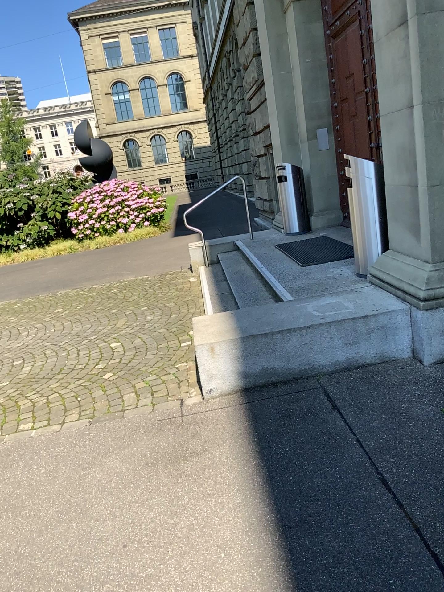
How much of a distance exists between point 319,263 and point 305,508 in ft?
10.0

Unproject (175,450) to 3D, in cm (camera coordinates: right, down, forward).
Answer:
(-26, 92, 283)

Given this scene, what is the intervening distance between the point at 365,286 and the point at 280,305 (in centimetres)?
73

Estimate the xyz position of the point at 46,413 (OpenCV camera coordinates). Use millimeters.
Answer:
(-1272, 906, 3607)

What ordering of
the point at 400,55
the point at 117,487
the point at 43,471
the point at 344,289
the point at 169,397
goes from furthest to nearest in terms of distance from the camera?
the point at 344,289 → the point at 169,397 → the point at 400,55 → the point at 43,471 → the point at 117,487

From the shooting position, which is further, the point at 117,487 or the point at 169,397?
the point at 169,397

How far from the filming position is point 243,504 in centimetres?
229

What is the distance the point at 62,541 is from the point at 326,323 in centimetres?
200

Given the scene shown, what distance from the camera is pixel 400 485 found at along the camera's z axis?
7.27 feet

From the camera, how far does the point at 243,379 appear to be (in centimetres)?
335

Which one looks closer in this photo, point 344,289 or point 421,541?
point 421,541

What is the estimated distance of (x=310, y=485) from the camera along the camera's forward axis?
91.6 inches

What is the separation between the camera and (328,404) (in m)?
3.00

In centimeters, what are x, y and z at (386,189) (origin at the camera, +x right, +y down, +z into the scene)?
(125, -76, 375)

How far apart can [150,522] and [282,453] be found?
2.48 ft

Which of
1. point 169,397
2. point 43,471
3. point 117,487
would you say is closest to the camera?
point 117,487

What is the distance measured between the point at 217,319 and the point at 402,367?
130cm

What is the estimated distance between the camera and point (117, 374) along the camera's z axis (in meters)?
4.14

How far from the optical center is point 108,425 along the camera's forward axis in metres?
3.22

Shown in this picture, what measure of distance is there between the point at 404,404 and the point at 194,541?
1447 mm

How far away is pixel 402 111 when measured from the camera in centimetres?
329

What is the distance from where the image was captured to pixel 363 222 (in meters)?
4.06

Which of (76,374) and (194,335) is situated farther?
(76,374)
